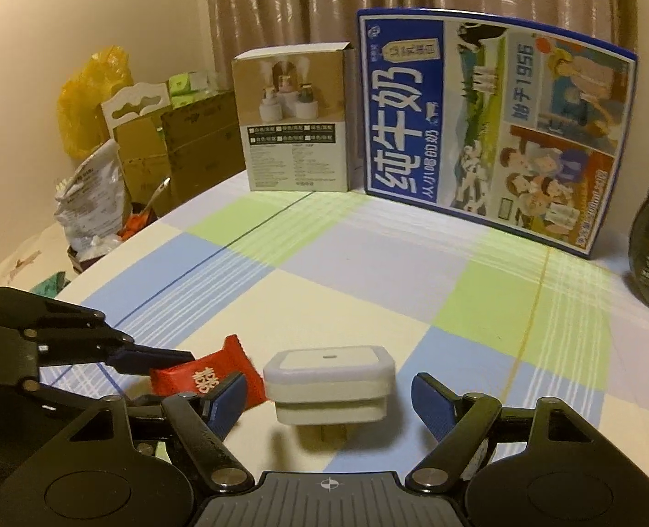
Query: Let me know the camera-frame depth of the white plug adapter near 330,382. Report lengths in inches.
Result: 5.8
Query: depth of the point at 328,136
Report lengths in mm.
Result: 385
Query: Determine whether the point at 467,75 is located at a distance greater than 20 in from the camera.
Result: No.
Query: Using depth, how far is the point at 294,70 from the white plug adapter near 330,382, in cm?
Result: 33.8
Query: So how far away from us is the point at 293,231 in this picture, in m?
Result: 0.358
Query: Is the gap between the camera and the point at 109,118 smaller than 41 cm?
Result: No.
